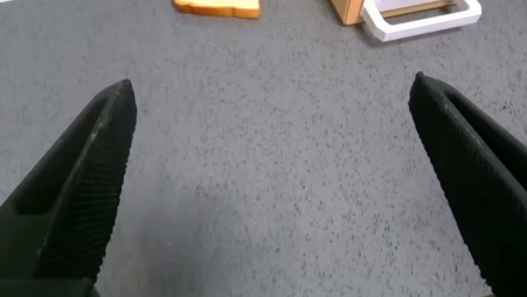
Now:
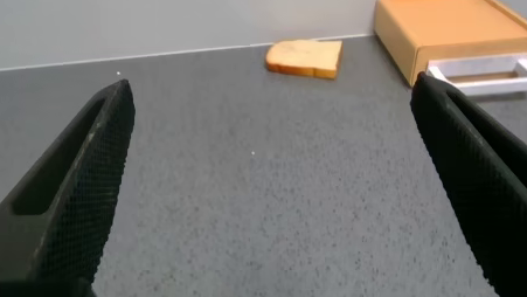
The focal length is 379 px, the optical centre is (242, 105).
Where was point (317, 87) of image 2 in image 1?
[239, 31]
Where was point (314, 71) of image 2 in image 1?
[233, 11]
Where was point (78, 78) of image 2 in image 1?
out of view
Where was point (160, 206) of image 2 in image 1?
hidden
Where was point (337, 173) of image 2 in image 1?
[272, 154]
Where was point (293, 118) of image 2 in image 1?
[216, 81]
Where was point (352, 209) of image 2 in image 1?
[292, 201]
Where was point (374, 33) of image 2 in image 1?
out of view
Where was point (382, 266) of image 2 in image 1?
[328, 266]
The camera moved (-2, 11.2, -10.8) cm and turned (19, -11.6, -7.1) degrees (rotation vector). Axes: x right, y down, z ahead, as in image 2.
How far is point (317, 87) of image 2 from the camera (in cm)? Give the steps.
Same point in image 1: (239, 31)
Lens distortion: small
Corrected for the turn = (239, 31) rotated by (-19, 11.6, 7.1) degrees = (318, 163)
Parallax in y = 163 − 87 = 76 px
Pixels from centre = 163 − 105 = 58 px
Depth = (focal length × move down − pixels from centre × move ahead) / parallax = (379 × 11.2 − 58 × (-10.8)) / 76 = (4244.8 − (-626.4)) / 76 = 4871.2 / 76 = 64.1 cm
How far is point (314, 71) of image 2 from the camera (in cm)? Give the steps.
Same point in image 1: (233, 11)
Lens distortion: small
Corrected for the turn = (233, 11) rotated by (-19, 11.6, 7.1) degrees = (314, 143)
Parallax in y = 143 − 71 = 72 px
Pixels from centre = 143 − 105 = 38 px
Depth = (focal length × move down − pixels from centre × move ahead) / parallax = (379 × 11.2 − 38 × (-10.8)) / 72 = (4244.8 − (-410.4)) / 72 = 4655.2 / 72 = 64.7 cm
